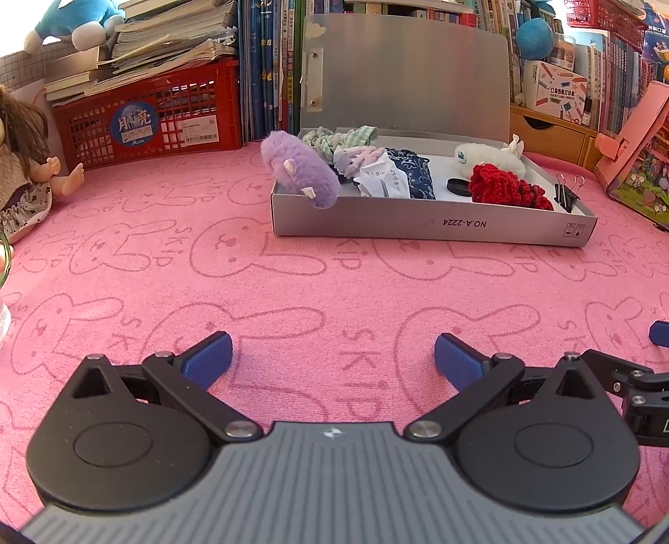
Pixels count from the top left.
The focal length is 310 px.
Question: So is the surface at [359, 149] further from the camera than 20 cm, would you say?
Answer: yes

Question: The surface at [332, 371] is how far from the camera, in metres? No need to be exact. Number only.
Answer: 0.15

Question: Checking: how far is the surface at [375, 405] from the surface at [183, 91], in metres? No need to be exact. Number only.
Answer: 0.48

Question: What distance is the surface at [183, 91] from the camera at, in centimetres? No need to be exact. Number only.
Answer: 38

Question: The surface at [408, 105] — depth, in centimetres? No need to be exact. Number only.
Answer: 40

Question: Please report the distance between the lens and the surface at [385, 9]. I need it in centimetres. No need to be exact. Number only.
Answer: 36

